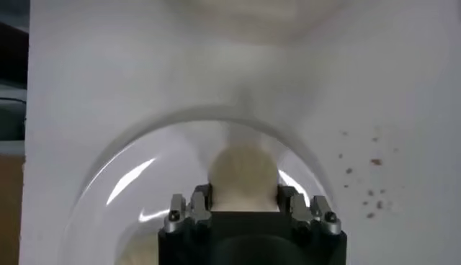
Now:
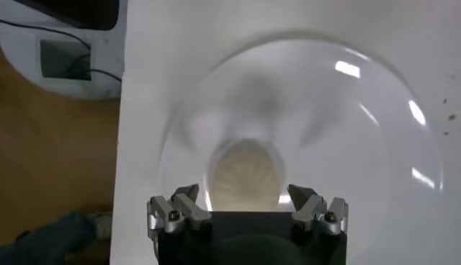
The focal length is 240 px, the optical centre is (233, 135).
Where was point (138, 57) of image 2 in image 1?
[40, 148]
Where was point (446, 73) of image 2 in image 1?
[338, 130]
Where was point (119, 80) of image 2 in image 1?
hidden
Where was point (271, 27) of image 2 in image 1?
[171, 105]
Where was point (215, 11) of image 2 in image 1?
[115, 96]
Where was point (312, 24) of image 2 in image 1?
[209, 98]
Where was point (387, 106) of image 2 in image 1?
[285, 170]
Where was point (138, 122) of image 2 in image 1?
[43, 213]
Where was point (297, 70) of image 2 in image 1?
[195, 146]
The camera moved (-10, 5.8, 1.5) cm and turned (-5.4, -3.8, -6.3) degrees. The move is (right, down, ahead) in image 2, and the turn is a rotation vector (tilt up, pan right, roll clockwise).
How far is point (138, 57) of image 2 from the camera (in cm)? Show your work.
Same point in image 1: (40, 148)
Lens distortion: small
Without the rotation = (40, 148) rotated by (5.4, 3.8, 6.3) degrees = (65, 106)
Shift in x = 65 - 138 = -73 px
Pixels from centre = 65 - 233 = -168 px
Depth = (focal length · move right - pixels from centre · move ahead) / shift = (240 · (-10) - (-168) · 1.5) / (-73) = (-2400 - (-252)) / (-73) = -2148 / (-73) = 29.4 cm
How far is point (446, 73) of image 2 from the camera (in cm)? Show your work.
Same point in image 1: (338, 130)
Lens distortion: small
Without the rotation = (338, 130) rotated by (5.4, 3.8, 6.3) degrees = (359, 120)
Shift in x = 359 - 446 = -87 px
Pixels from centre = 359 - 233 = 126 px
Depth = (focal length · move right - pixels from centre · move ahead) / shift = (240 · (-10) - 126 · 1.5) / (-87) = (-2400 - 189) / (-87) = -2589 / (-87) = 29.8 cm
